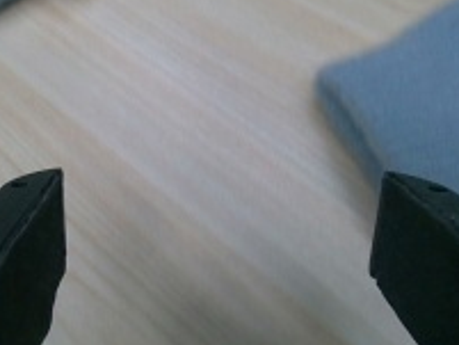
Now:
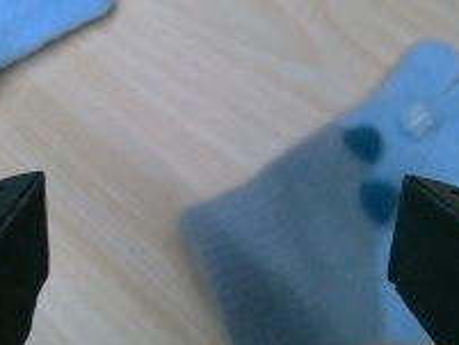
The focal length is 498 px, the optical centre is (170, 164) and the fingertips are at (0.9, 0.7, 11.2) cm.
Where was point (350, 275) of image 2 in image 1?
out of view
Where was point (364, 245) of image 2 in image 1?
out of view
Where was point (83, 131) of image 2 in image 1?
[192, 13]
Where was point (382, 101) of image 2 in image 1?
out of view
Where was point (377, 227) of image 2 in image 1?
out of view
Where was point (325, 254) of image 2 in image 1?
out of view
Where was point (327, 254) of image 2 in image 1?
out of view
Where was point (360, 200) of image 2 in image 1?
out of view
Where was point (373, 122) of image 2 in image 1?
out of view
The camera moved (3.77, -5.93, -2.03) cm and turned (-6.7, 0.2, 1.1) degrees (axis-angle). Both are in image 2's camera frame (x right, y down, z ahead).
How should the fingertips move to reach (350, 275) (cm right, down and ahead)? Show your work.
Match in image 1: out of view, so can't triangulate
Depth: about 14.4 cm
Right of the camera = (x - centre x) * depth / focal length = (350 - 170) * 14.4 / 498 = 5.2 cm
Down from the camera = (y - centre y) * depth / focal length = (275 - 164) * 14.4 / 498 = 3.2 cm
Offset = (right, down, depth) - fingertips = (5.2, 3.2, 14.4) - (0.9, 0.7, 11.2) = (4.3, 2.5, 3.2) cm
Between the fingers? no
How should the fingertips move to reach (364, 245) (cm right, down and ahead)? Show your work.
Match in image 1: out of view, so can't triangulate
Depth: about 14.7 cm
Right of the camera = (x - centre x) * depth / focal length = (364 - 170) * 14.7 / 498 = 5.7 cm
Down from the camera = (y - centre y) * depth / focal length = (245 - 164) * 14.7 / 498 = 2.4 cm
Offset = (right, down, depth) - fingertips = (5.7, 2.4, 14.7) - (0.9, 0.7, 11.2) = (4.8, 1.7, 3.5) cm
Between the fingers? no
